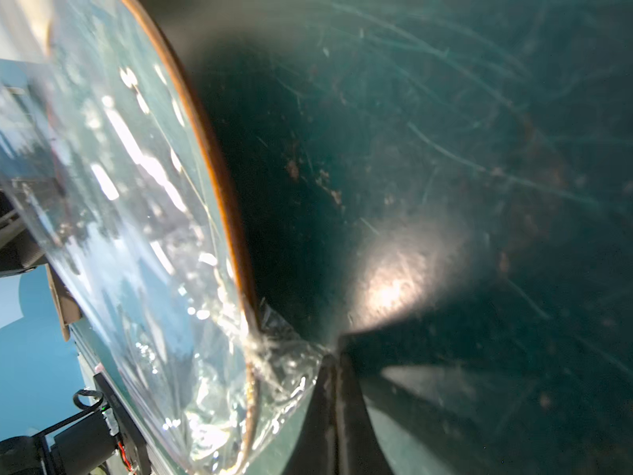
| real distance the spot at column 510, row 28 to the spot at column 415, row 151 | 28 millimeters |
| the spot at column 452, row 254 / the spot at column 622, row 180 distance | 32 millimeters |
| range to the spot at column 423, row 232 | 69 millimeters |
| Distance (the spot at column 475, row 215, the spot at column 34, row 303) | 802 millimeters |
| nearer item, the spot at column 475, row 215 vs the spot at column 34, row 303 | The spot at column 475, row 215 |
| camera depth of the spot at column 415, row 151 | 66 millimeters |
